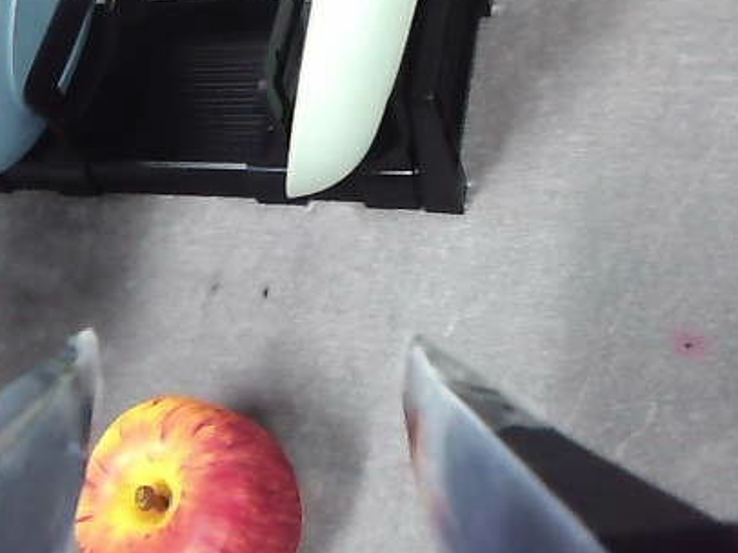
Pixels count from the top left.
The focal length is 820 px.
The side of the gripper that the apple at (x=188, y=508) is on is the left.
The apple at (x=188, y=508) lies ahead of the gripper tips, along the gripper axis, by 0.08m.
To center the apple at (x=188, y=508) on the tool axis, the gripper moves 0.02m left and 0.10m down.
